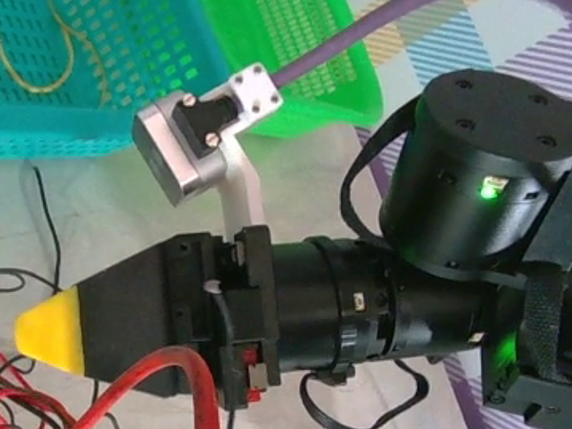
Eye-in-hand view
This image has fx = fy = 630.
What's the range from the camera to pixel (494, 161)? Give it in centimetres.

21.0 cm

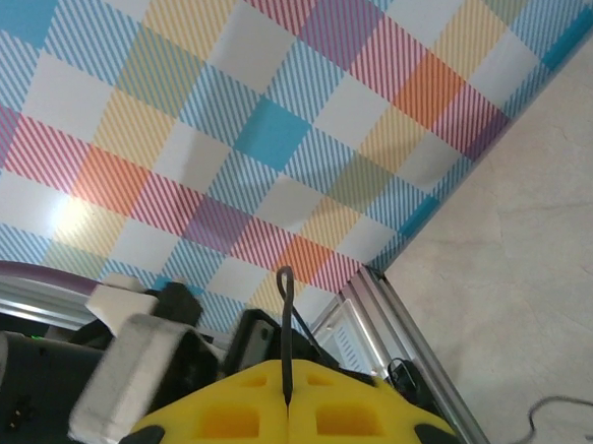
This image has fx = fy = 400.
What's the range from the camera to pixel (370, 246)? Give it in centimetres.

75.2 cm

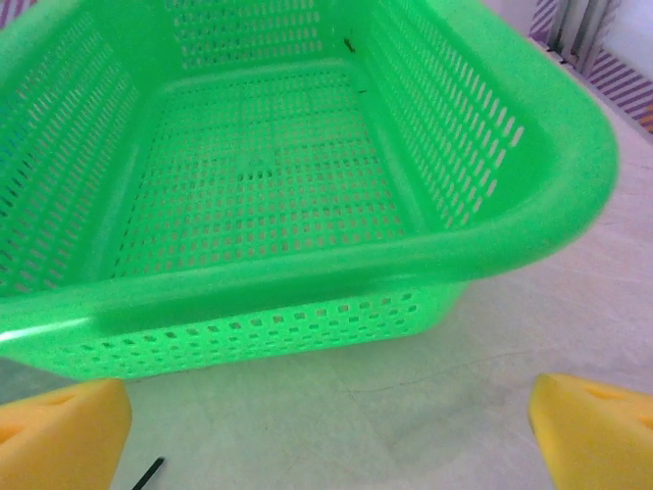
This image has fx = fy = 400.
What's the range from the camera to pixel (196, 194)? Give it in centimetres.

26.8 cm

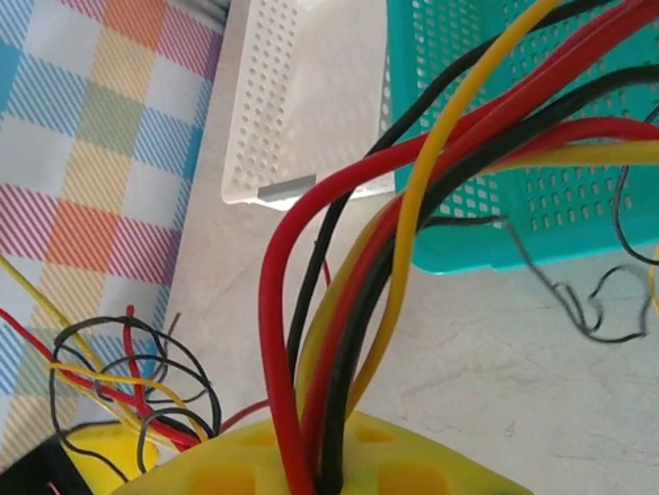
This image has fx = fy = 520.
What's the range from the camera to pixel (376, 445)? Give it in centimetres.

7.7 cm

